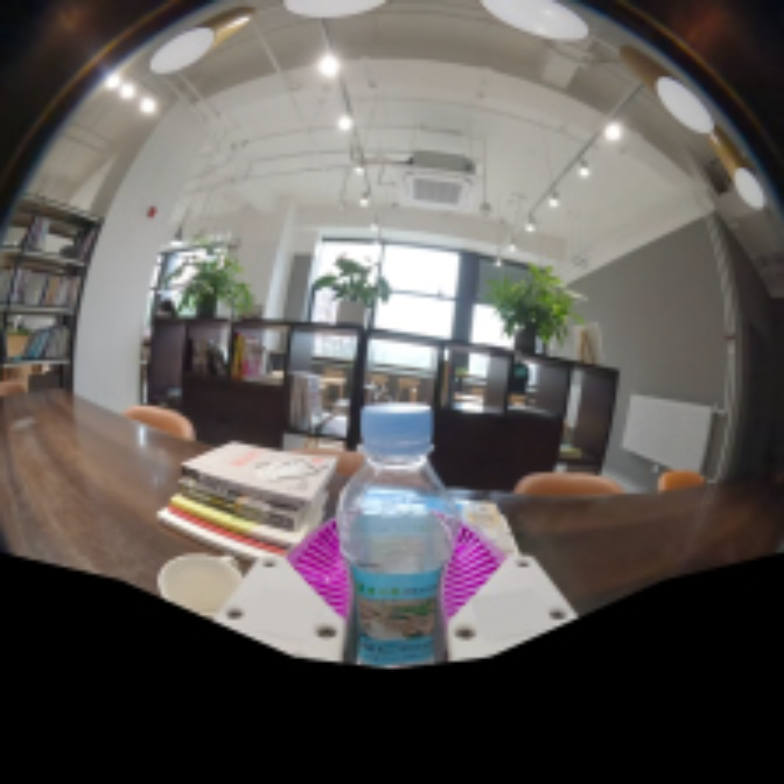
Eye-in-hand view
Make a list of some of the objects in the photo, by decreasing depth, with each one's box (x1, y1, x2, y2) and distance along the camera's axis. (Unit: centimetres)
- ceiling air conditioner: [399, 150, 476, 210]; 284.3 cm
- green potted plant: [315, 256, 392, 326]; 168.1 cm
- green potted plant: [164, 248, 256, 318]; 157.5 cm
- green potted plant: [490, 266, 584, 354]; 153.0 cm
- orange chair: [122, 406, 196, 441]; 79.8 cm
- orange chair: [514, 472, 623, 497]; 73.5 cm
- book: [455, 500, 518, 556]; 50.1 cm
- book: [182, 441, 336, 511]; 44.4 cm
- white paper cup: [158, 553, 242, 620]; 17.1 cm

